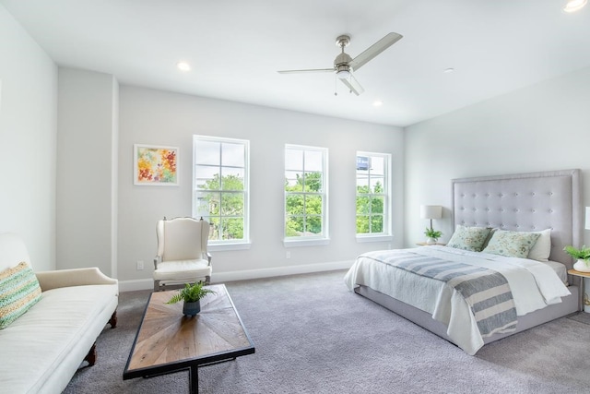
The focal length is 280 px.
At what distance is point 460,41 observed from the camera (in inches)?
107

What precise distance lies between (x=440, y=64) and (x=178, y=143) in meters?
3.59

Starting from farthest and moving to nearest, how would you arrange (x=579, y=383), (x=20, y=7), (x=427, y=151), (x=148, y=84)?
(x=427, y=151)
(x=148, y=84)
(x=20, y=7)
(x=579, y=383)

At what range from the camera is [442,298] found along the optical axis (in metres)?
2.50

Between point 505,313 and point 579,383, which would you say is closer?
point 579,383

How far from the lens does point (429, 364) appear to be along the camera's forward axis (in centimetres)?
215

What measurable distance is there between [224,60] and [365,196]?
361cm

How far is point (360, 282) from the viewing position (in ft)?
11.8

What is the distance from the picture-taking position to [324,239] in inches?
197

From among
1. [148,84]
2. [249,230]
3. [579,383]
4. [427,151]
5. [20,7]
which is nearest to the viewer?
[579,383]

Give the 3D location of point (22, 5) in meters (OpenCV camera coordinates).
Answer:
(-2.27, -1.59, 2.29)

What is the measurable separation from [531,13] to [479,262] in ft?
7.83

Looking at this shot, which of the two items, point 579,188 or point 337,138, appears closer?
point 579,188

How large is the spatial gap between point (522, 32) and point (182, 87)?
3907mm

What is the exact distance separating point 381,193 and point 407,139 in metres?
1.25

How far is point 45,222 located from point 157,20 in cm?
248

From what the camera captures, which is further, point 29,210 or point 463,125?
point 463,125

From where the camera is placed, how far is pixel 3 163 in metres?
2.38

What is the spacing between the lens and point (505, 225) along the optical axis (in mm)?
3912

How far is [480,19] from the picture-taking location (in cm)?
239

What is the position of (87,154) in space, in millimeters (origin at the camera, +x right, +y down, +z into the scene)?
(-2568, -524, 3408)

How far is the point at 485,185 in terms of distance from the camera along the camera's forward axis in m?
4.17

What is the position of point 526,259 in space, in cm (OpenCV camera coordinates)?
(269, 73, 320)
